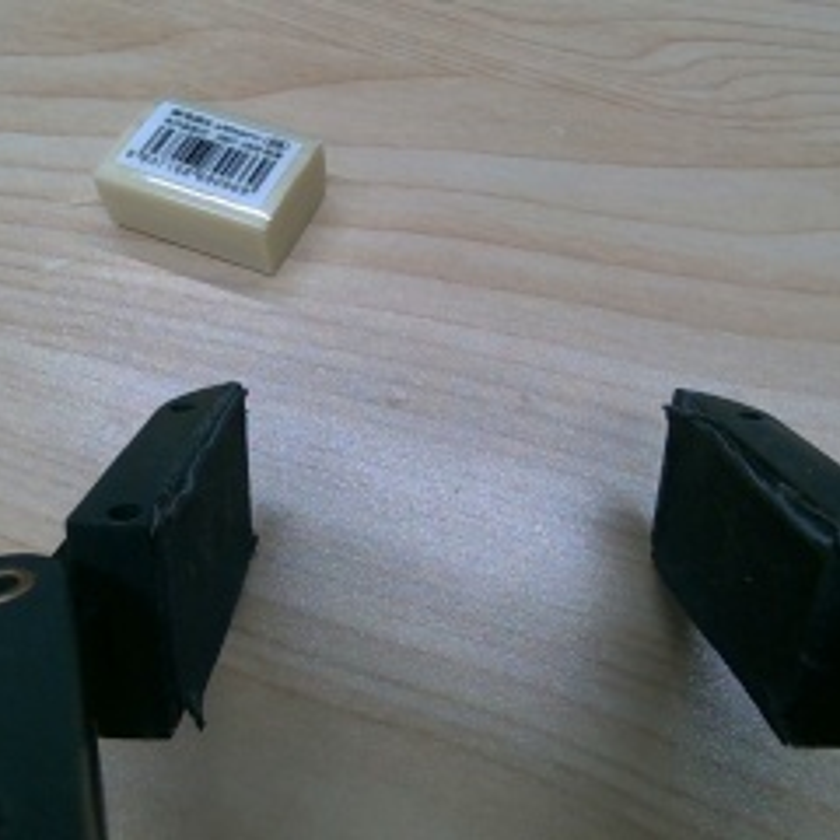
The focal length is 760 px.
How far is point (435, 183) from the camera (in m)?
0.141
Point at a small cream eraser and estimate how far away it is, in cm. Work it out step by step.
Location: (208, 180)
Opposite edges: (113, 149), (310, 213)
Apparent size = √((310 − 113)² + (213 − 149)²) = 207 px
Real size ≈ 3.4 cm
Distance from the camera = focal length × real size ÷ apparent size = 760 × 3.4 ÷ 207 = 12.5 cm
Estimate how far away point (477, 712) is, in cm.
9.6
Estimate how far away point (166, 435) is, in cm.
7.9
